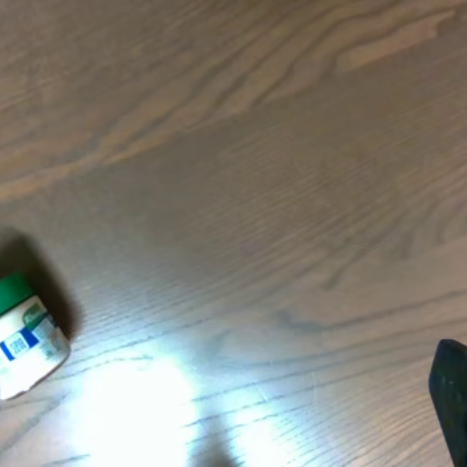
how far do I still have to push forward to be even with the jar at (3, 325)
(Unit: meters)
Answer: 0.189 m
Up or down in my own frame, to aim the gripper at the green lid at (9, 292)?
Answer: down
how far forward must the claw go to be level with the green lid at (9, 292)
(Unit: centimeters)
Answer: 21.6 cm
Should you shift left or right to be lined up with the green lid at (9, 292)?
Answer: left
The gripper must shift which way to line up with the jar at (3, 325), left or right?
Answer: left
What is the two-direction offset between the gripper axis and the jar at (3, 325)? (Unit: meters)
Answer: left: 0.152 m, down: 0.130 m
